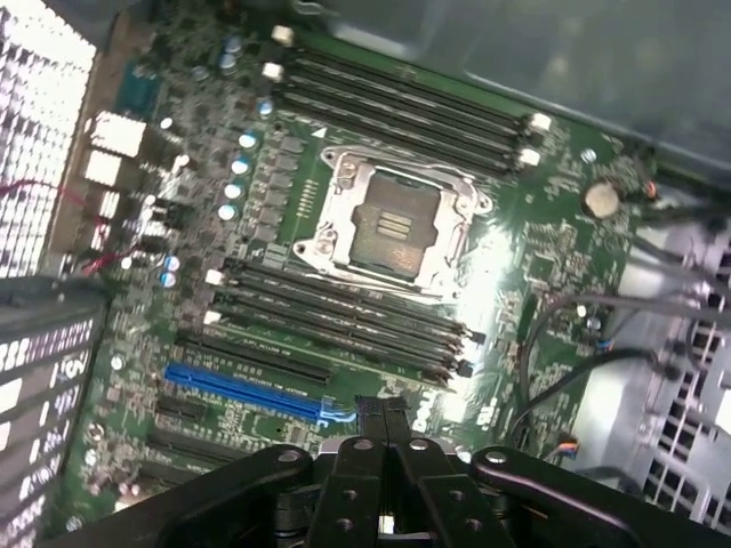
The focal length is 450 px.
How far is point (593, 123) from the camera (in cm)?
26.2
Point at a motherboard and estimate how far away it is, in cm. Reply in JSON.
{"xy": [346, 223], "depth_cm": 25.2}
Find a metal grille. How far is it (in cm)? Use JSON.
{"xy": [47, 59], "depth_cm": 18.2}
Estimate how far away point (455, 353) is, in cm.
26.4
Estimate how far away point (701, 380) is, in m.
0.27
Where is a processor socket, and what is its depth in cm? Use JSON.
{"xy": [394, 216], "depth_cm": 25.8}
